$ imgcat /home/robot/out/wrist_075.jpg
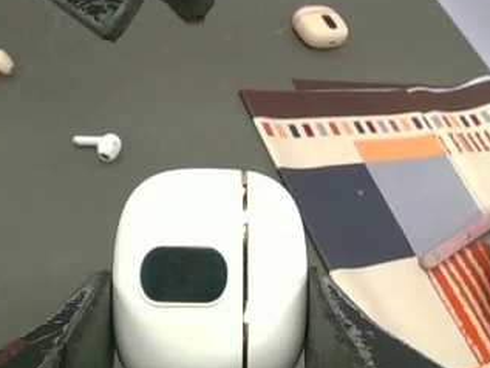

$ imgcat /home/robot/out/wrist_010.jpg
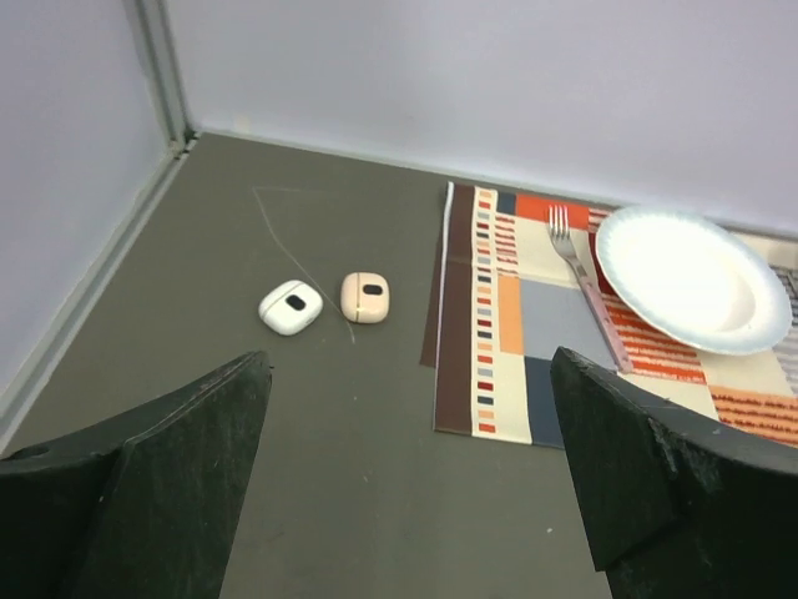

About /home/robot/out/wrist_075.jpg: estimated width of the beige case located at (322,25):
52 mm
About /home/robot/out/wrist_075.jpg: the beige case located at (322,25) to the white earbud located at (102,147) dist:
272 mm
